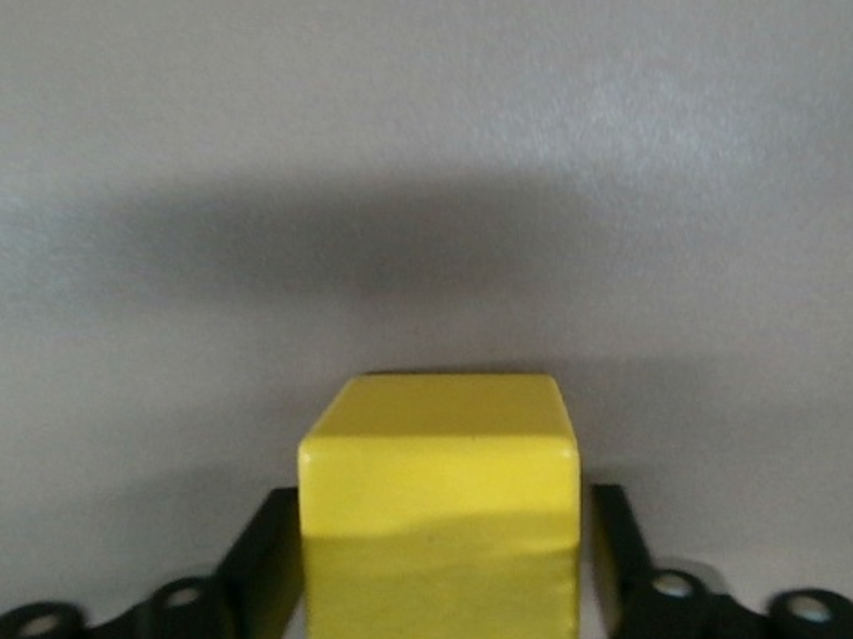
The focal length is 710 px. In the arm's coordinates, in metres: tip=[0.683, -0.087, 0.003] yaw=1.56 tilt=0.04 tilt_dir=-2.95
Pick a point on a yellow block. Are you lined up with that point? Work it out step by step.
Yellow block: at (439, 532)
Where the gripper would land: (447, 515)
Gap right in the picture ≈ 0.001 m
Gap up in the picture ≈ 0.015 m (as if seen from straight overhead; perspective puts the point's pixel below the landing spot)
Picture right, in the arm's axes = (cos(yaw), sin(yaw)) = (cos(1.56), sin(1.56)) = (0.011, 1.000)
Picture up, in the arm's axes = (-sin(yaw), cos(yaw)) = (-1.000, 0.011)
Move = gap right · picture right + gap up · picture up = 0.001 · (0.011, 1.000) + 0.015 · (-1.000, 0.011) = (-0.015, 0.001) m
New position = tip + move = (0.683, -0.087) + (-0.015, 0.001) = (0.668, -0.086) m
Distance to move = √((-0.015)² + 0.001²) = 0.015 m
Lined up (within 0.02 m)? 0.015 < 0.02, so yes
